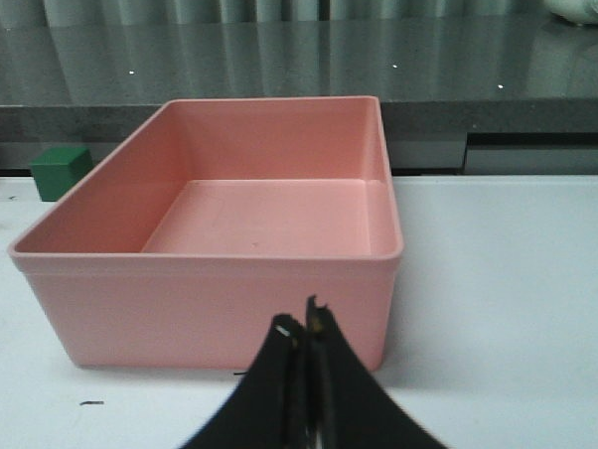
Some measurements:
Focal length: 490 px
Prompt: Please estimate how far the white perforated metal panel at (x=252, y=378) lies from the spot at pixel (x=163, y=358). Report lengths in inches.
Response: I don't see a white perforated metal panel.

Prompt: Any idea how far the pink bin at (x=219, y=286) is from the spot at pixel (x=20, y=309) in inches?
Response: Between the pink bin at (x=219, y=286) and the spot at pixel (x=20, y=309), the distance is 8.7 inches.

